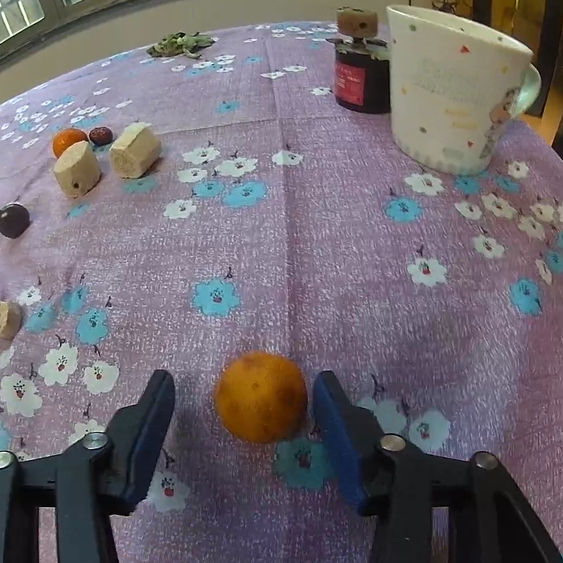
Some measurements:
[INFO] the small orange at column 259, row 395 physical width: 31mm
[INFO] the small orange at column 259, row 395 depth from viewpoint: 102mm
